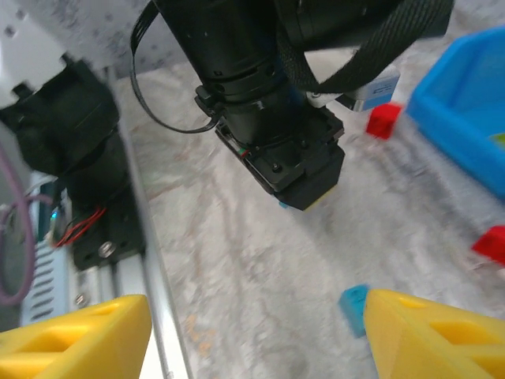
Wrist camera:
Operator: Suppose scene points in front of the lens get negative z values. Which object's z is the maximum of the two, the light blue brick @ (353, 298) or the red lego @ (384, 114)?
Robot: the light blue brick
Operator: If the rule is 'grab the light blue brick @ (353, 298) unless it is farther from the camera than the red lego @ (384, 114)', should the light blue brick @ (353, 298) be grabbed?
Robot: yes
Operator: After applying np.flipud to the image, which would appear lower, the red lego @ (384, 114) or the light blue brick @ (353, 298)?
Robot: the red lego
